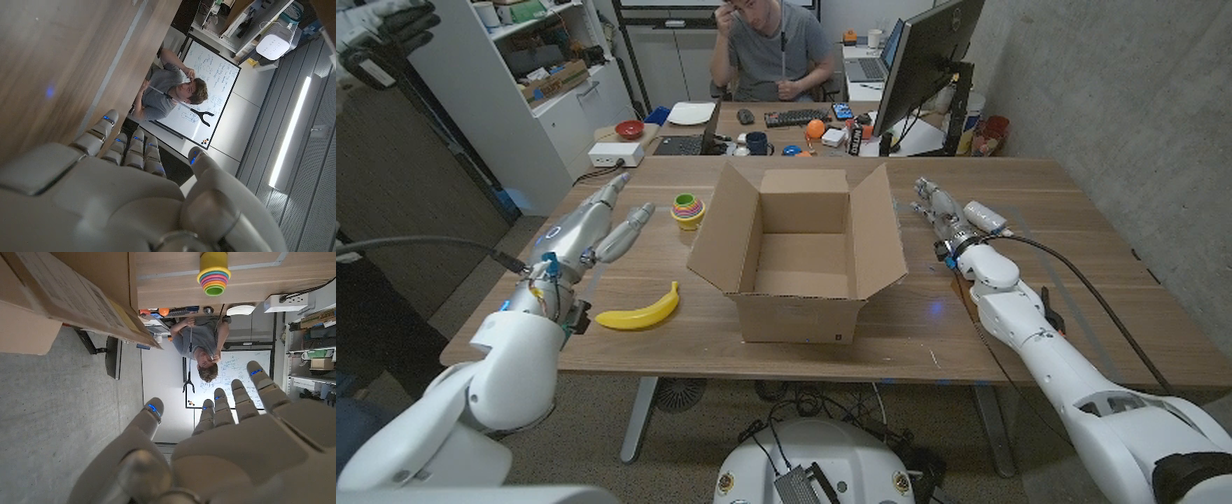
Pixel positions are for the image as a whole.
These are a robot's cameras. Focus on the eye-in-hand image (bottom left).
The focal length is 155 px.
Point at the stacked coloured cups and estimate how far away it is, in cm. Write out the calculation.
Pixel: (213, 277)
Edges: (197, 274), (230, 274)
Size in the image = 230 − 197 = 33 px
Real size ≈ 8.0 cm
Distance from the camera = focal length × real size ÷ size in the image = 155 × 8.0 ÷ 33 = 37.6 cm
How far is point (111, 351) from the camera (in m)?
1.111
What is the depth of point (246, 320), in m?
2.351
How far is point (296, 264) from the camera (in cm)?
42.8
